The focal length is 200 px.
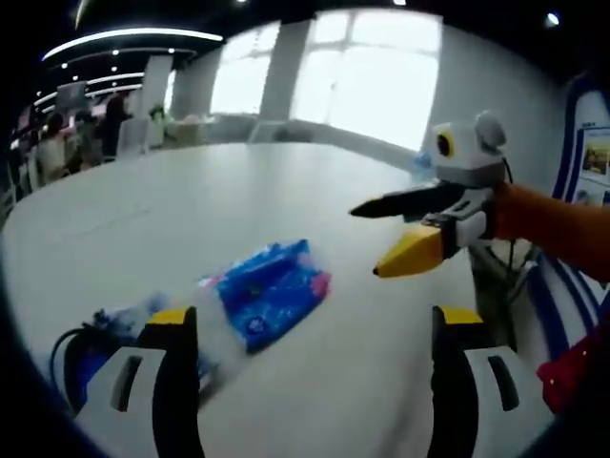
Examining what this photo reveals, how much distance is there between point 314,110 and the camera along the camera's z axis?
2.32m

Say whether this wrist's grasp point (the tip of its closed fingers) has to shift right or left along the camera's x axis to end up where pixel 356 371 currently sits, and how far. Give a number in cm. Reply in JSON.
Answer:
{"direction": "right", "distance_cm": 4.3}

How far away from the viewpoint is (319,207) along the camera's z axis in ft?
1.51

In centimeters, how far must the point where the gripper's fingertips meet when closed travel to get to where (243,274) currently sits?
8.2

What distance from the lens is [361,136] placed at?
208.1 cm

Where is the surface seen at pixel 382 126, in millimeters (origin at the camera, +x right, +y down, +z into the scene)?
(750, -1051, 1915)

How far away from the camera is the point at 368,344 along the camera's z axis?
0.18m

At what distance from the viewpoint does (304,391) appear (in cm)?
12.6

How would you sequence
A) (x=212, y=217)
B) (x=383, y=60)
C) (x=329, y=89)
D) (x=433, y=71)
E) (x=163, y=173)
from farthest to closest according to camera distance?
(x=329, y=89) > (x=383, y=60) > (x=433, y=71) > (x=163, y=173) > (x=212, y=217)

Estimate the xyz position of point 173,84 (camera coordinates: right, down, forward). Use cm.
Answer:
(-397.5, -398.1, 368.9)

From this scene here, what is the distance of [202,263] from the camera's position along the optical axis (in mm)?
230

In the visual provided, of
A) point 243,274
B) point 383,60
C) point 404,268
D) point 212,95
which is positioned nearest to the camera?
point 404,268

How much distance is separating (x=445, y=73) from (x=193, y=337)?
2.37 m

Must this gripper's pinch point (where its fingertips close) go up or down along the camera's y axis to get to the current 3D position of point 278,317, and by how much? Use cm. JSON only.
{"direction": "down", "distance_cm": 4.1}

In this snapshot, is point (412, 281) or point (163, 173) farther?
point (163, 173)

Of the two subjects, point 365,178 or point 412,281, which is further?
point 365,178

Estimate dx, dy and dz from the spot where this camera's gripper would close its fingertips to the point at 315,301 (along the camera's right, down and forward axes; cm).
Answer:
(0.6, 3.5, 9.0)

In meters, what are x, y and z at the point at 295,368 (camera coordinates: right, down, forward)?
(-0.015, 0.127, 0.145)

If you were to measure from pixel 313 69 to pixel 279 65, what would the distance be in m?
0.60

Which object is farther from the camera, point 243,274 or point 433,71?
point 433,71

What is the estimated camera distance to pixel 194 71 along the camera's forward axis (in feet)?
11.16

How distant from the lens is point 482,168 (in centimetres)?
12.9

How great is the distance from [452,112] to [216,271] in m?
2.17

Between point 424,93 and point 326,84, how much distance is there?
1.21 metres

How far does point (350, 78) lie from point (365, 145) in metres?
0.86

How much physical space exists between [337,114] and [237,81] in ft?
7.33

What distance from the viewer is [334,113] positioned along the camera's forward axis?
2.19m
